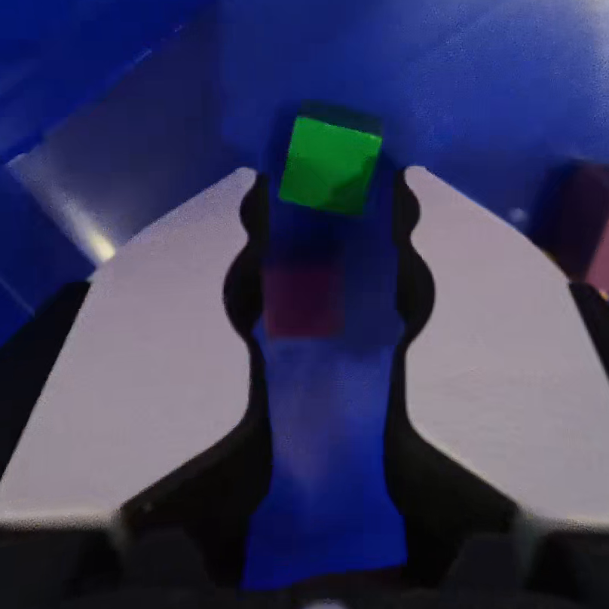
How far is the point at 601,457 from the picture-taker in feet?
0.228

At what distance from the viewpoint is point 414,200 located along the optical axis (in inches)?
4.38

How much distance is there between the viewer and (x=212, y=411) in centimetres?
7.6

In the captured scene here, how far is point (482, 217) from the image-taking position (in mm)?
106

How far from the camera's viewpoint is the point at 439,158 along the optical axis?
0.155 m
